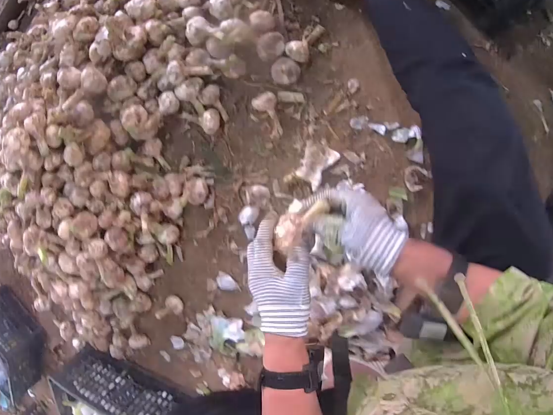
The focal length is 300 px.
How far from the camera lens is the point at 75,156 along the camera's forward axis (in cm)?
49.5

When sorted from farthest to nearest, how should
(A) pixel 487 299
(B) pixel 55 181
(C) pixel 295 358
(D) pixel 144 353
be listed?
(D) pixel 144 353
(B) pixel 55 181
(C) pixel 295 358
(A) pixel 487 299

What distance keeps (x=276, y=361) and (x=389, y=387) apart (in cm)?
13.1

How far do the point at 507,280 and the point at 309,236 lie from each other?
231mm

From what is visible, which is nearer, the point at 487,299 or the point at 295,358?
the point at 487,299

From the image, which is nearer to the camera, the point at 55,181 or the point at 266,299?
the point at 266,299

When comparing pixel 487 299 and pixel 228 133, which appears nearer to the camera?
pixel 487 299

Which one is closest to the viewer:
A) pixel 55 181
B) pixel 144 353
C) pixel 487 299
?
pixel 487 299

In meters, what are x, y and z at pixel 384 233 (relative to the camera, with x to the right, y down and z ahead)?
(0.113, 0.025, 0.303)

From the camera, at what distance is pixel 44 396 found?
96.8 cm

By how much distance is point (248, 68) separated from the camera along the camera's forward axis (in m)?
0.529

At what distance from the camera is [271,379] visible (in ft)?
0.997

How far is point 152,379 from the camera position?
0.730m

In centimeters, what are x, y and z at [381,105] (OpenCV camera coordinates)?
(19.2, -19.1, 51.2)

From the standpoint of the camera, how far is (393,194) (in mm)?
535

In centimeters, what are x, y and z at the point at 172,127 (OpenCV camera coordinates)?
(-21.3, -17.1, 59.3)

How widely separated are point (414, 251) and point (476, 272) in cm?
7.4

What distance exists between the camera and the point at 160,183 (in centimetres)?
60.4

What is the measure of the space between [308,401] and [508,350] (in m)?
0.236

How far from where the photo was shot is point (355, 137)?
534 millimetres

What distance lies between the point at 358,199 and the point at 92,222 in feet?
1.696

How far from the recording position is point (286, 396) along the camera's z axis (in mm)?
295

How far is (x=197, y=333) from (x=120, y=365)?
1.076 feet
